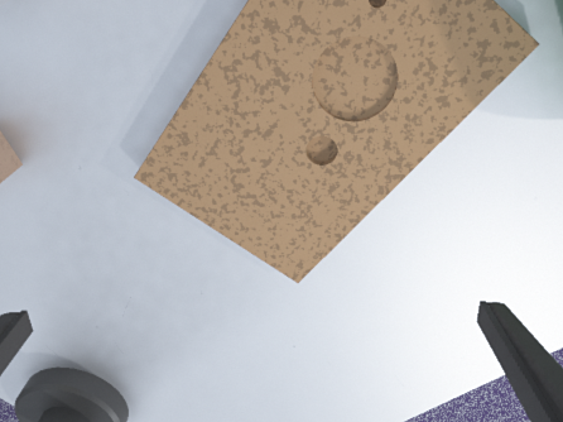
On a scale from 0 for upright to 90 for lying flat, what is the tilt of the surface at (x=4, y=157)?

0°

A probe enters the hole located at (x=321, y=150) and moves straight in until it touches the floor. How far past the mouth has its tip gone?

0.2in

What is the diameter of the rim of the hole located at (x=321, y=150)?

0.7in

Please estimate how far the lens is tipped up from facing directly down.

31°

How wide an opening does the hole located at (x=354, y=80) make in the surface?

1.7in

